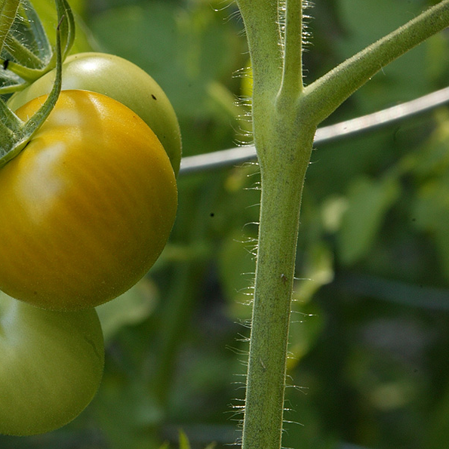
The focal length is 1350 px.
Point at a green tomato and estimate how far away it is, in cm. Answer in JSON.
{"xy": [117, 89], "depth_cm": 33.7}
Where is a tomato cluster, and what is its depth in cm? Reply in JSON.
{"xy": [61, 243], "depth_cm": 30.5}
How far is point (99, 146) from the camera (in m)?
0.307
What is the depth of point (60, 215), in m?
0.303
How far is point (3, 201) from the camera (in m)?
0.305
